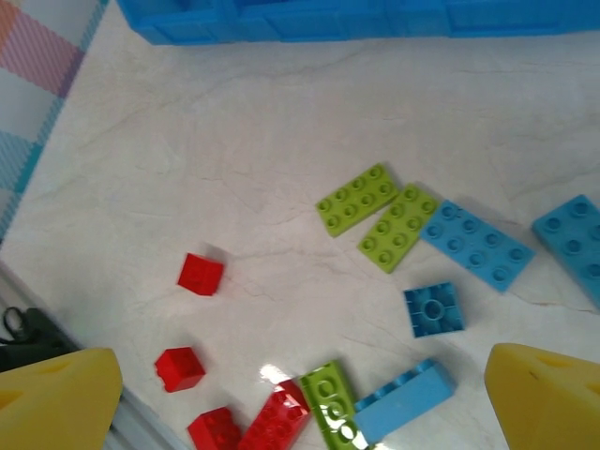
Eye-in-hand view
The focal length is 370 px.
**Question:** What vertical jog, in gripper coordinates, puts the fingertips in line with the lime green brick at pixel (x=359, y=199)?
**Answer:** down 3.7 centimeters

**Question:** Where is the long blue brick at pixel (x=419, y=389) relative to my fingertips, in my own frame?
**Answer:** right 7.3 centimeters, then down 11.5 centimeters, then forward 8.8 centimeters

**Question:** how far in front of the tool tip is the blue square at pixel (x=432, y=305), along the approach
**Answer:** approx. 12.6 centimeters

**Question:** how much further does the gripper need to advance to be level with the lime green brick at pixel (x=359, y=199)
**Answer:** approx. 20.3 centimeters

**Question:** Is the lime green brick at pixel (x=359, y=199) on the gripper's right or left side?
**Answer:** right

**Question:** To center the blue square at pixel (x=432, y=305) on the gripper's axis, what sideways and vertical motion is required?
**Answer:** right 8.8 centimeters, then down 8.0 centimeters

